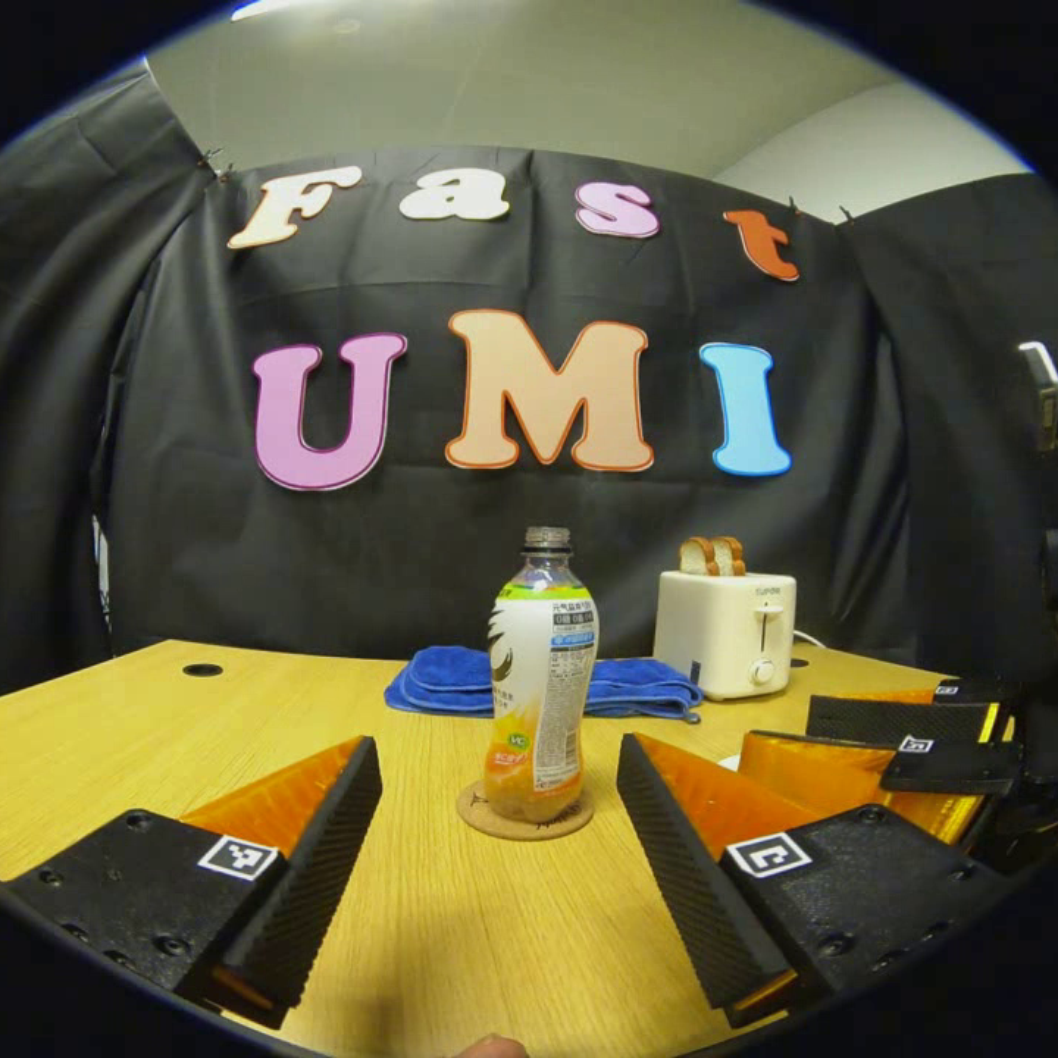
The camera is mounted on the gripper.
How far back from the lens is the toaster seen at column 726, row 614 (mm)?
about 468 mm
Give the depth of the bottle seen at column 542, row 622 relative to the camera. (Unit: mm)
about 231 mm
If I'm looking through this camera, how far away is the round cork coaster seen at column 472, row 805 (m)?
about 0.257 m
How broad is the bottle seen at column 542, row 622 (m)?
about 0.052 m
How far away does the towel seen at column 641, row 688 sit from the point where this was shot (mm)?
about 462 mm
